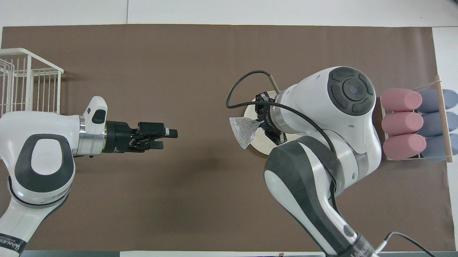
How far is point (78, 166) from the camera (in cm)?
84.0
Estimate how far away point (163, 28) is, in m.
0.893
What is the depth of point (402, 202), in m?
0.829
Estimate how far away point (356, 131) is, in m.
0.329
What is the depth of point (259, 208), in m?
0.828
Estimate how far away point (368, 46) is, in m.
0.885
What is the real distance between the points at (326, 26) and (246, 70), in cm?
33.4
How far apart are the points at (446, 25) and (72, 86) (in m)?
1.379
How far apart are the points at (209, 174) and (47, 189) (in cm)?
48.9
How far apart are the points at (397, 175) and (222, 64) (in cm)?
72.4
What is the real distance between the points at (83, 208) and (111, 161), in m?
0.177
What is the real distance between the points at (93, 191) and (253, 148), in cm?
56.3
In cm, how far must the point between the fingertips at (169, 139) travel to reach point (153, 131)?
10.2
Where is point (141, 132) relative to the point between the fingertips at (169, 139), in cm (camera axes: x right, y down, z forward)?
-3.7, -2.1, -11.0
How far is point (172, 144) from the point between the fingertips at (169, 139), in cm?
19.3
